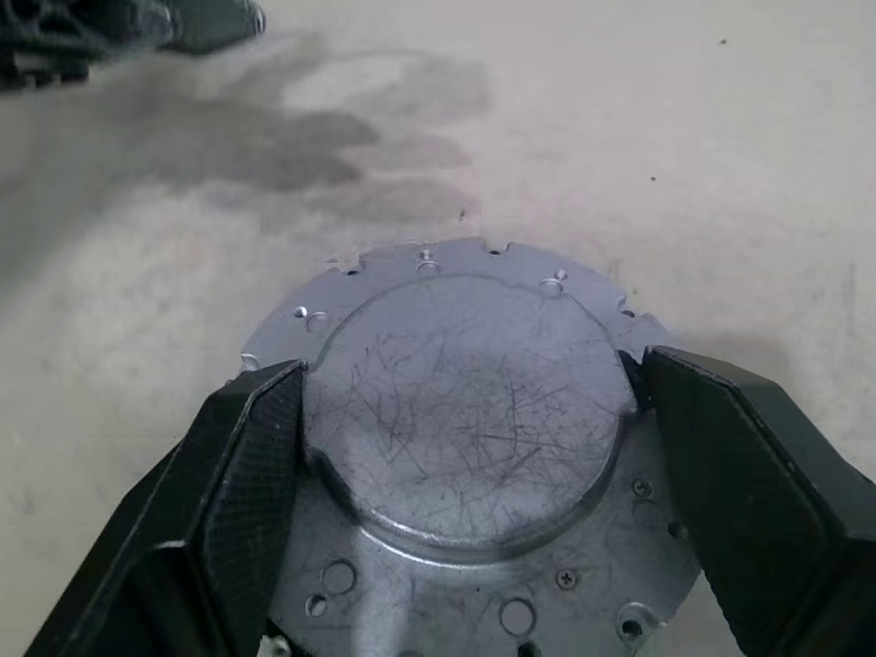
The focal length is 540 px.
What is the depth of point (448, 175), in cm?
22.4
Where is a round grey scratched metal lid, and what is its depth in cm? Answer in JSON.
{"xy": [485, 512], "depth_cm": 8.2}
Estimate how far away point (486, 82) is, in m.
0.266
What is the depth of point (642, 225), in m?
0.185
